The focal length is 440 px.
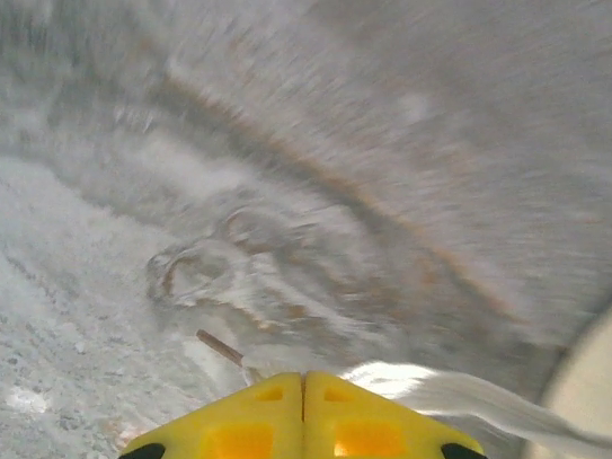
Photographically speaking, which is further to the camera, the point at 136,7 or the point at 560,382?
the point at 560,382

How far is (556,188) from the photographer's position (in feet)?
0.578

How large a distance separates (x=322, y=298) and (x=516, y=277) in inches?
3.11

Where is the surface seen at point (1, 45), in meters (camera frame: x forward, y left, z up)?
(0.133, 0.094, 0.056)

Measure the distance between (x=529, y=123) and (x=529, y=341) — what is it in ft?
0.284

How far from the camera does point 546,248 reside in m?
0.177

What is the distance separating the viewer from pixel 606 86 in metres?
0.177

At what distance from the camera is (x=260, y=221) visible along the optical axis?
15.3 cm

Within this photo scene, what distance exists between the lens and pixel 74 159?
14.0cm

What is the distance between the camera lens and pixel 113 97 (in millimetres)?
141

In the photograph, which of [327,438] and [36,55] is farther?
[36,55]

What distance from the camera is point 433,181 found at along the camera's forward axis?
16.5 centimetres

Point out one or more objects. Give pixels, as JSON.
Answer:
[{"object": "flat lace", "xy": [460, 395]}]

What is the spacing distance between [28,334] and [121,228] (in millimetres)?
46

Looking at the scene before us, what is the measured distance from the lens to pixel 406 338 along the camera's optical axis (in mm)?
168

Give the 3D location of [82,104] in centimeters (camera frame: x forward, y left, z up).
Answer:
(13.9, 7.1, 4.0)

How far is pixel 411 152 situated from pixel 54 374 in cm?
14.5
